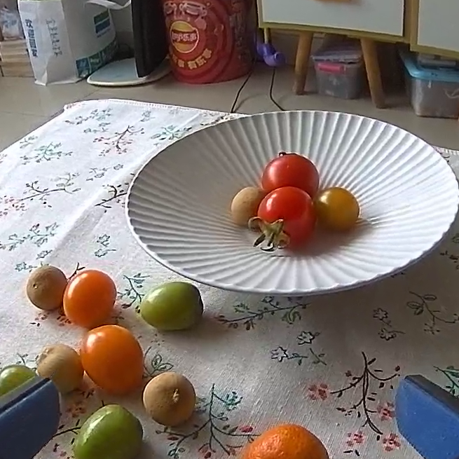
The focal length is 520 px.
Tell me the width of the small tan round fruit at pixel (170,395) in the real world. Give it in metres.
approx. 0.025 metres

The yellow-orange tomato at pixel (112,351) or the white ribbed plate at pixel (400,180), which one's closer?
the yellow-orange tomato

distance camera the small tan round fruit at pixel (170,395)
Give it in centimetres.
approx. 22.9 centimetres

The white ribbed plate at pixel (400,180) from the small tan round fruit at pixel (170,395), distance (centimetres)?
approx. 20.7 centimetres

